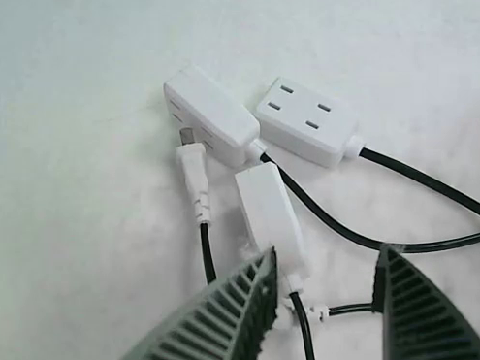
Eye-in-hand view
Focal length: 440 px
For the small white plug @ (x=313, y=126) to come late in a sideways sweep across the picture, which side should the sweep start on, left or right?
=> Left.
If a zoomed-in crop is centered on the small white plug @ (x=313, y=126) and I want it on the slim white plug @ (x=225, y=126) instead, which way do I slide the crop, right or left?
=> Left.
